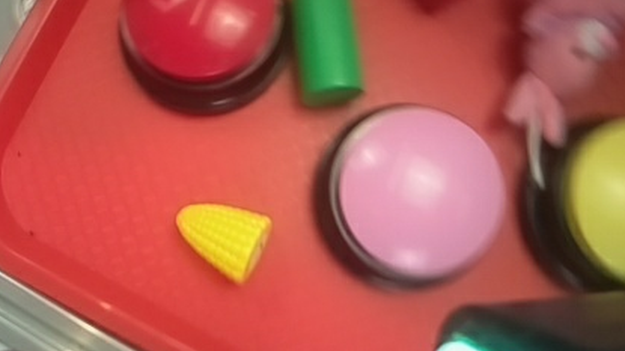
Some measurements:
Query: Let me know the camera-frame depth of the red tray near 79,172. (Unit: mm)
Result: ~252 mm
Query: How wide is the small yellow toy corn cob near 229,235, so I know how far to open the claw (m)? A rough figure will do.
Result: ~0.03 m
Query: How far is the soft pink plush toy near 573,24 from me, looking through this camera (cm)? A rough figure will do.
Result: ~22 cm
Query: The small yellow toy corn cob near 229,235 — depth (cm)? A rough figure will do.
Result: ~22 cm
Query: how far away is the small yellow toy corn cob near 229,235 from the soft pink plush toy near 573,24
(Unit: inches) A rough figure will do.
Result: ~7 in
